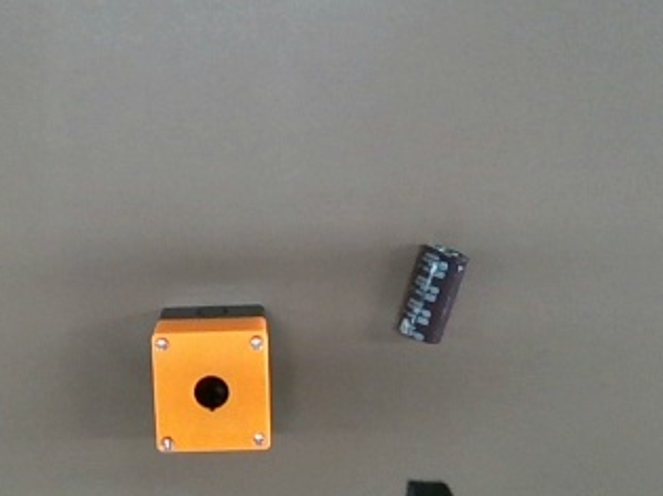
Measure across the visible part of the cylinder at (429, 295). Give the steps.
Actual size: about 6.6 cm
Edges: (415, 341), (446, 246)
Apparent size = sqrt((446 - 415)^2 + (341 - 246)^2) = 100 px
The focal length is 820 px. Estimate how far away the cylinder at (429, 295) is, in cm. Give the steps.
Distance = focal length * actual size / apparent size = 820 * 6.6 / 100 = 54.1 cm
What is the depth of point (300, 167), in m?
0.550
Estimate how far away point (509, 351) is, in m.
0.567
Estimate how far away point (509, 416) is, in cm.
57.5
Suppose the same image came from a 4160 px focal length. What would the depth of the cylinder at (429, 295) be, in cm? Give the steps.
Distance = focal length * actual size / apparent size = 4160 * 6.6 / 100 = 274.6 cm
